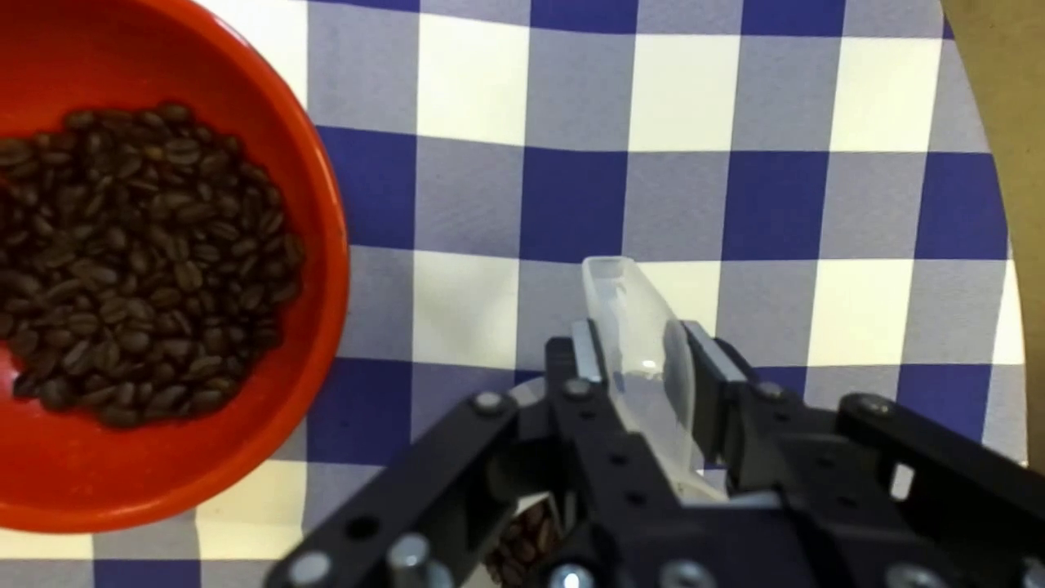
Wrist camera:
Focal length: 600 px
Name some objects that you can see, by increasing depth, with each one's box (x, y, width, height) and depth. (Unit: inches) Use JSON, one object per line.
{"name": "red bowl", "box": [0, 0, 349, 532], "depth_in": 7.6}
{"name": "coffee bean", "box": [38, 378, 35, 34], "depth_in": 8.4}
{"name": "coffee bean", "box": [97, 405, 44, 24], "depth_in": 8.4}
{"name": "coffee bean", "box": [91, 340, 30, 34], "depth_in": 8.5}
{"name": "coffee bean", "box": [68, 313, 32, 23], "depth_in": 8.5}
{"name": "coffee bean", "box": [44, 329, 32, 21], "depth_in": 8.5}
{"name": "coffee bean", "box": [79, 386, 37, 21], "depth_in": 8.5}
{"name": "coffee bean", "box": [149, 385, 40, 25], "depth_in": 8.5}
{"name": "coffee bean", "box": [118, 330, 32, 24], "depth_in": 8.5}
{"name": "coffee bean", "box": [99, 296, 29, 28], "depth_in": 8.5}
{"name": "coffee bean", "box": [164, 138, 37, 27], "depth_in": 8.6}
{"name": "coffee bean", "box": [191, 389, 35, 25], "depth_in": 8.6}
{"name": "coffee bean", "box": [160, 339, 33, 24], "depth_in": 8.6}
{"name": "coffee bean", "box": [149, 287, 33, 22], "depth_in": 8.6}
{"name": "coffee bean", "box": [174, 261, 29, 31], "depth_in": 8.6}
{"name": "blue checkered placemat", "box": [0, 0, 1025, 588], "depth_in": 9.8}

